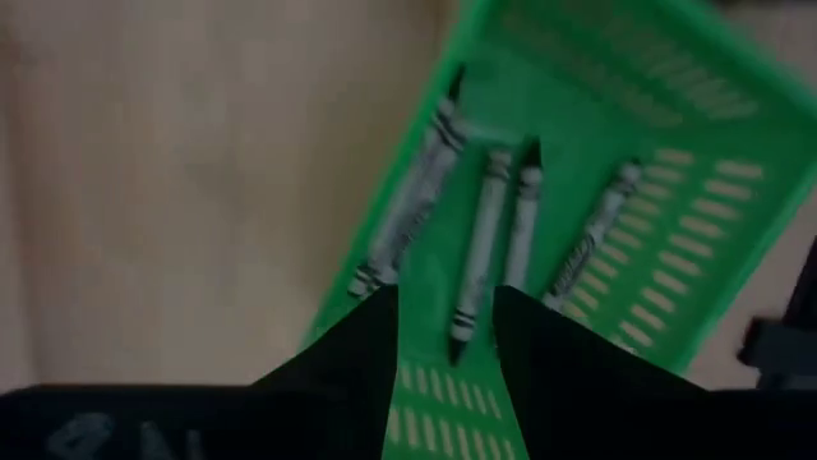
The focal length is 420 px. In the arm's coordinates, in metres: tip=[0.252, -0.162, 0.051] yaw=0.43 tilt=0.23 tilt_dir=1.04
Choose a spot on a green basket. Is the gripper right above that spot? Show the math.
Green basket: at (622, 77)
Where the gripper would land: (412, 254)
Offset right in the picture ≈ 0.065 m
Offset up in the picture ≈ 0.063 m
Picture right, in the arm's axes = (cos(yaw), sin(yaw)) = (cos(0.43), sin(0.43)) = (0.909, 0.417)
Picture up, in the arm's axes = (-sin(yaw), cos(yaw)) = (-0.417, 0.909)
Move = offset right × picture right + offset up × picture up = 0.065 × (0.909, 0.417) + 0.063 × (-0.417, 0.909) = (0.033, 0.084) m
Target = tip + move = (0.252, -0.162) + (0.033, 0.084) = (0.285, -0.078) m
Length of the move = √(0.033² + 0.084²) = 0.090 m
Lined up (within 0.02 m)? 0.090 ≥ 0.02, so no
